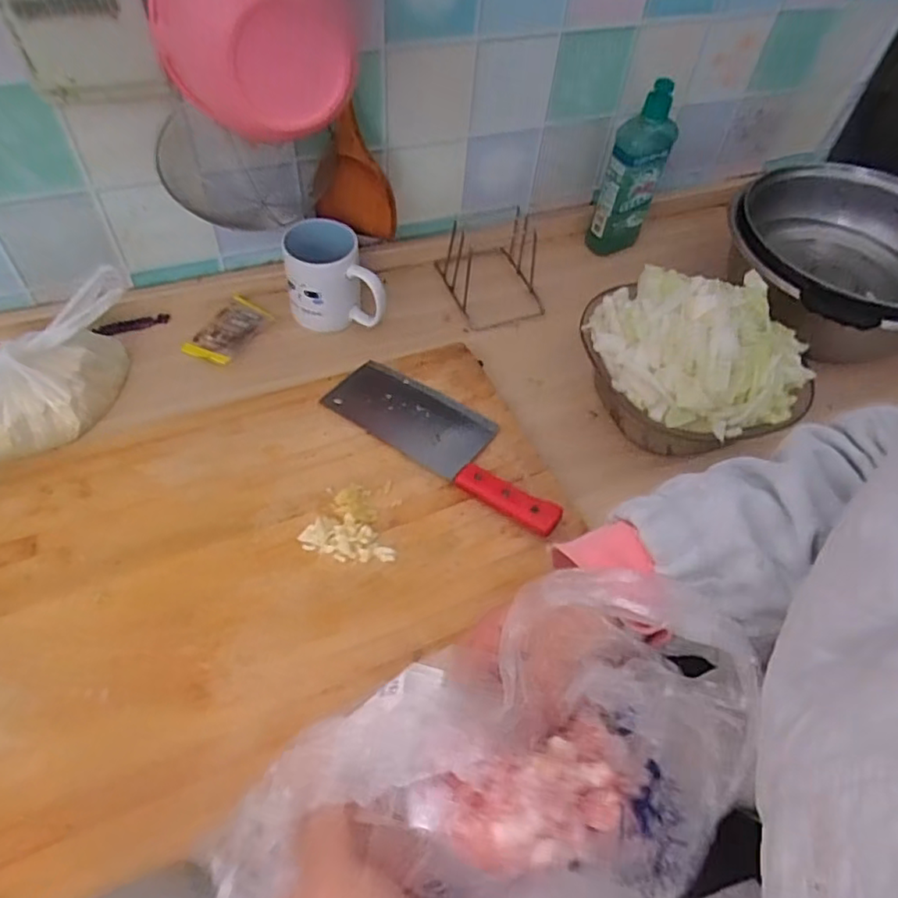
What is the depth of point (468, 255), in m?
0.710
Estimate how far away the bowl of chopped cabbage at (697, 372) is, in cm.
63.1
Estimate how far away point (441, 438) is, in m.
0.593
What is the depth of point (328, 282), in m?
0.649
